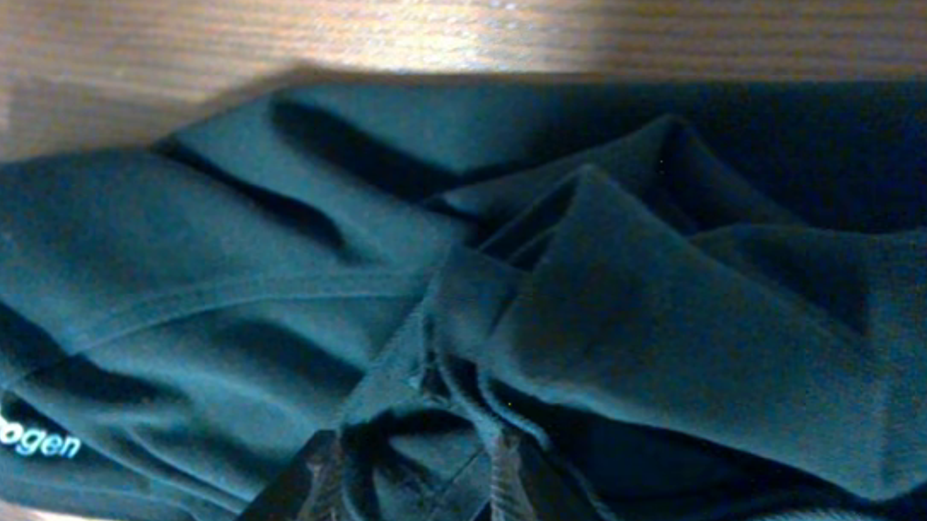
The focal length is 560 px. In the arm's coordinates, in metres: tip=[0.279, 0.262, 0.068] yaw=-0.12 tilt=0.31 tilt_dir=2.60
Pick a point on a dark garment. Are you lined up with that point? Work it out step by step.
Dark garment: at (410, 267)
Where the gripper would land: (453, 399)
Error right in the image ~ -0.020 m
Error up in the image ~ 0.019 m
Image right, in the arm's axes = (cos(yaw), sin(yaw)) = (cos(-0.12), sin(-0.12)) = (0.993, -0.120)
Image up, in the arm's axes = (-sin(yaw), cos(yaw)) = (0.120, 0.993)
Move = error right * image right + error up * image up = -0.020 * (0.993, -0.120) + 0.019 * (0.120, 0.993) = (-0.018, 0.021) m
Goal = tip + move = (0.279, 0.262) + (-0.018, 0.021) = (0.261, 0.283) m
Distance to move = sqrt((-0.018)**2 + 0.021**2) = 0.028 m
Lined up (within 0.02 m)? 0.028 >= 0.02, so no
